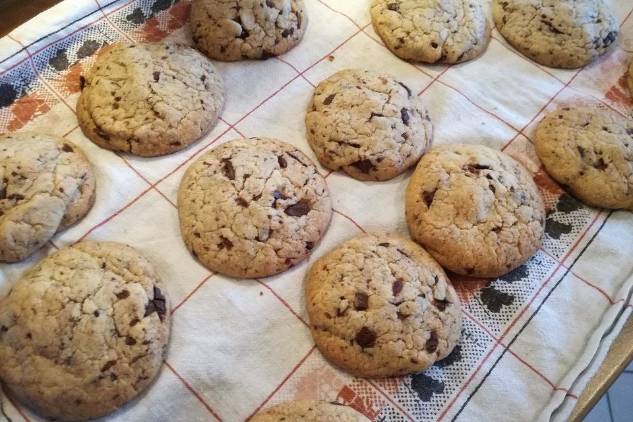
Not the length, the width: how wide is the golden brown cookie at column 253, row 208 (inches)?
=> 3.0
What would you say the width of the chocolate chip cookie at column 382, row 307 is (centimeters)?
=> 7.9
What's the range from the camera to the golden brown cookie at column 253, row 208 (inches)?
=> 13.3
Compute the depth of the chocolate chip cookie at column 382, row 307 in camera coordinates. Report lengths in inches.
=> 12.6
